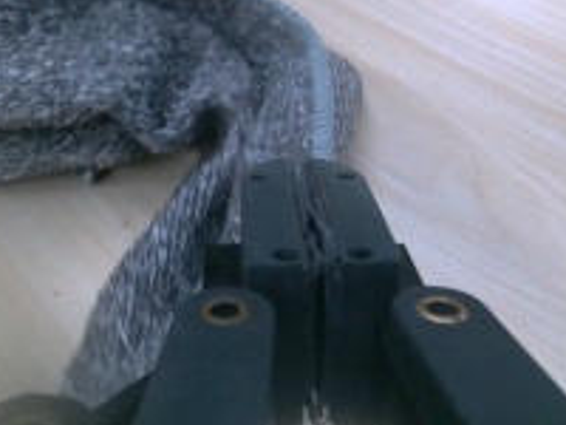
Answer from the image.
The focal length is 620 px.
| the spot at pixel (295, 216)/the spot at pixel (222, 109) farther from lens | the spot at pixel (222, 109) |
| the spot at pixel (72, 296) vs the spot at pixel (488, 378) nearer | the spot at pixel (488, 378) |
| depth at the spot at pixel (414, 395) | 66 mm |
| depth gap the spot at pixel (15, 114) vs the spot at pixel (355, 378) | 129 mm |
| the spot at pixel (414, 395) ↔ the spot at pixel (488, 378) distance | 9 mm |
